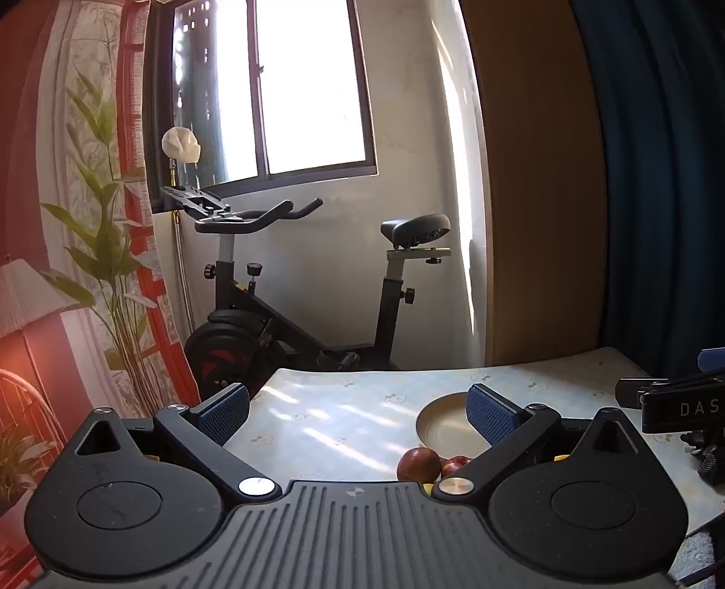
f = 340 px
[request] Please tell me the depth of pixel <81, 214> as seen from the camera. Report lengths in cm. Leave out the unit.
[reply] 53.0
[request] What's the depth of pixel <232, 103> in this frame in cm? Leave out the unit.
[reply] 129.0
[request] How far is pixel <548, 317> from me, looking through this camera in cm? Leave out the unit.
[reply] 71.0
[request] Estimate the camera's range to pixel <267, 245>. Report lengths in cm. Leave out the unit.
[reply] 134.6
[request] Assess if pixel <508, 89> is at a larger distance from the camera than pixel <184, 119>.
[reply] no
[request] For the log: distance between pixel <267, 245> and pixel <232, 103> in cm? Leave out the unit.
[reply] 72.3
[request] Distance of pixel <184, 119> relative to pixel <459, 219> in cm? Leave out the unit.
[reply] 138.2
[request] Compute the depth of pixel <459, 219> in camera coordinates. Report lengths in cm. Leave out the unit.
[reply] 106.8
